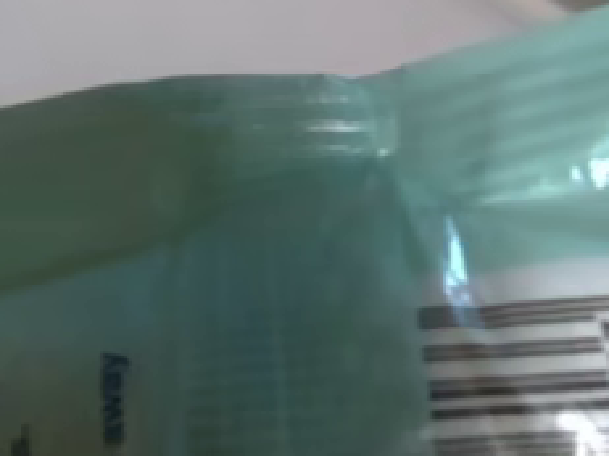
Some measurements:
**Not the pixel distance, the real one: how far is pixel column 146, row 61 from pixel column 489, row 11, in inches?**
roughly 6 in

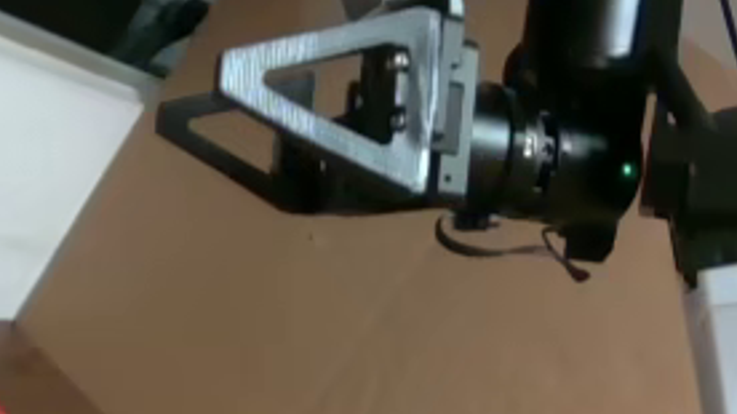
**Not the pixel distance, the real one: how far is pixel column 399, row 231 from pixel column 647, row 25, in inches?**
roughly 26 in

